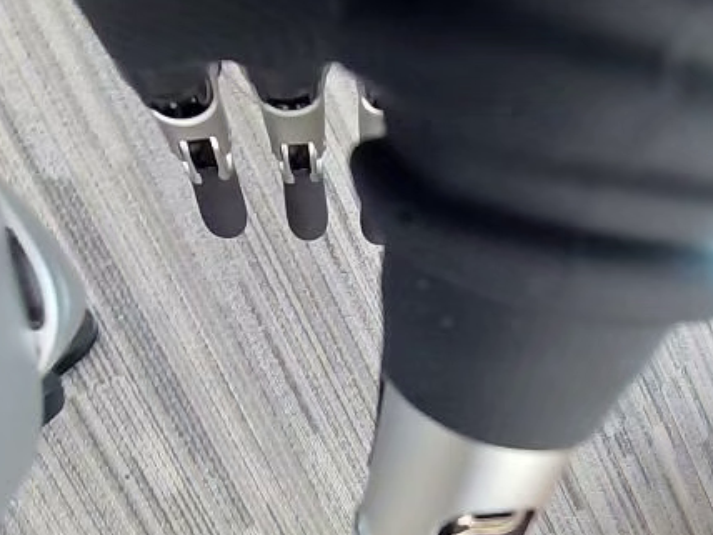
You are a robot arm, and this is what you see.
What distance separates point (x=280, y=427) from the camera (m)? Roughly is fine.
roughly 0.57 m
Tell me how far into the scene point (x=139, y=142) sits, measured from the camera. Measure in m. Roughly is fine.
roughly 0.58 m
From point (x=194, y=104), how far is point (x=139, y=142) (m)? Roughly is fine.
roughly 0.50 m
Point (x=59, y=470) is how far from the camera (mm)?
roughly 469 mm
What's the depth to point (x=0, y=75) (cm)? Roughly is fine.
roughly 54 cm
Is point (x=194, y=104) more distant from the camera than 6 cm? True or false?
true
